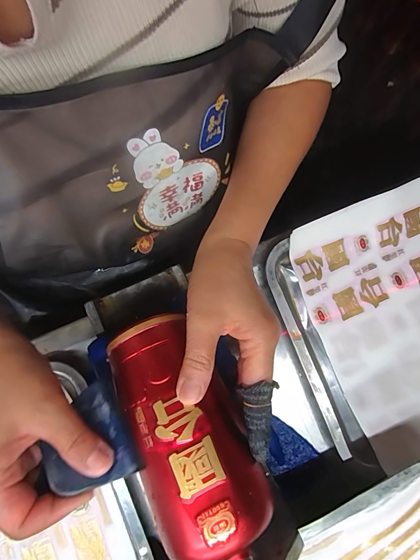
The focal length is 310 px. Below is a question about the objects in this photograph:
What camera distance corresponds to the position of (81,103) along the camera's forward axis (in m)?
0.182

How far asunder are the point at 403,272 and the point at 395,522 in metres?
0.242

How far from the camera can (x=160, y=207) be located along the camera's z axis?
29.7 cm

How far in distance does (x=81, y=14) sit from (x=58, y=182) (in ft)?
0.309

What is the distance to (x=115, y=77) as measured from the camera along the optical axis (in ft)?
0.610

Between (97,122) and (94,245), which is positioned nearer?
(97,122)

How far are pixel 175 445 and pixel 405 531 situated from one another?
0.759 ft

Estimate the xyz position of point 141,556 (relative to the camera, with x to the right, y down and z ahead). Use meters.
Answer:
(-0.064, 0.259, 0.293)

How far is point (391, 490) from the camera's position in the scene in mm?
268

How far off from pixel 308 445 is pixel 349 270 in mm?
193

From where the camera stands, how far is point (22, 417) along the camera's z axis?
0.199 meters

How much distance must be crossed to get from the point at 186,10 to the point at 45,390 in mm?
251

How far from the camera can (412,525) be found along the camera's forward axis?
0.893ft

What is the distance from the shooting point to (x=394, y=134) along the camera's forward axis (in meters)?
0.928

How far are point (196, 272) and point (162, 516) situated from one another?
16.7 centimetres

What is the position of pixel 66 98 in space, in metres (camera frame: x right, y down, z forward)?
(-0.081, -0.102, 0.177)

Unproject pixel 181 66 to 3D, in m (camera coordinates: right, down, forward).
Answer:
(-0.018, -0.136, 0.200)

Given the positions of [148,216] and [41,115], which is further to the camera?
[148,216]

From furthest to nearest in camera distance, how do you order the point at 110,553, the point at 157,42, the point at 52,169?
1. the point at 110,553
2. the point at 52,169
3. the point at 157,42

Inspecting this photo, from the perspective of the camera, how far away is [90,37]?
17.0cm

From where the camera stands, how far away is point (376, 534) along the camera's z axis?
27.1 cm

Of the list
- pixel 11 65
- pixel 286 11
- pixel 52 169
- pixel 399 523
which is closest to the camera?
pixel 11 65

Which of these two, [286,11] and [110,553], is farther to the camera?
[110,553]
